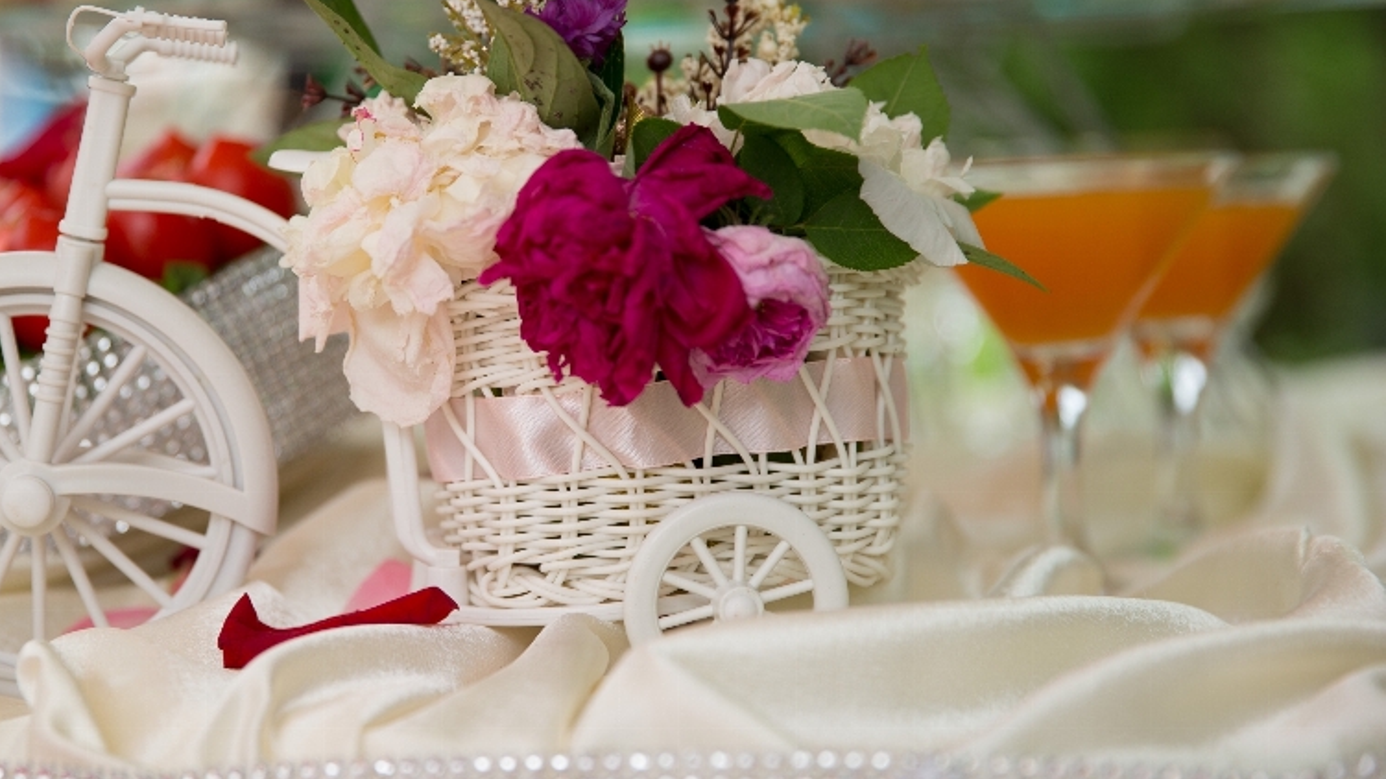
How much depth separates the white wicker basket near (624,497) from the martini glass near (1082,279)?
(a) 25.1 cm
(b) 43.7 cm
a
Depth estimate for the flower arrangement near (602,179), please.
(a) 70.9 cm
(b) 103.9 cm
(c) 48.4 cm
a
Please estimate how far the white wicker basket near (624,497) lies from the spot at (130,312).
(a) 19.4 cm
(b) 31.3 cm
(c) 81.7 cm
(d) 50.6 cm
a
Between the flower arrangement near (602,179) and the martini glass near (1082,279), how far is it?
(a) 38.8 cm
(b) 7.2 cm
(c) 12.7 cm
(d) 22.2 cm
a
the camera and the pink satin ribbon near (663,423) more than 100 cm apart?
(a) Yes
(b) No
b
